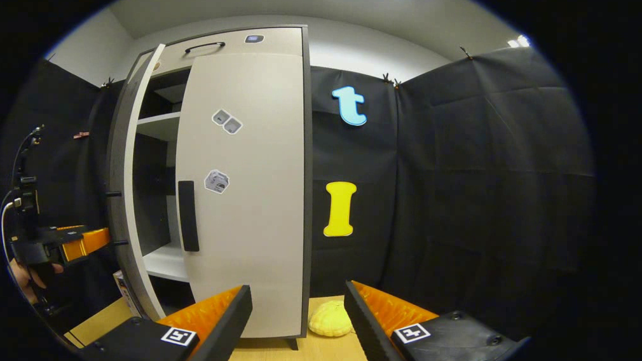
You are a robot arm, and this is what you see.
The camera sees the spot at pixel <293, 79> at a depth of 16 inches.
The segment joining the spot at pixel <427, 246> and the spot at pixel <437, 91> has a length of 37 inches.
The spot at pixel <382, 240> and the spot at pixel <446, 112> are 36 inches apart.
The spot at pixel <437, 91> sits 36 inches from the camera.
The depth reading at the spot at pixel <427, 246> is 36 inches.
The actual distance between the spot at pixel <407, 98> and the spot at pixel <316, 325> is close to 57 inches.
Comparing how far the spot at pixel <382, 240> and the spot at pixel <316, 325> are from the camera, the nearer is the spot at pixel <316, 325>.
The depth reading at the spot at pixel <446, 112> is 34 inches.
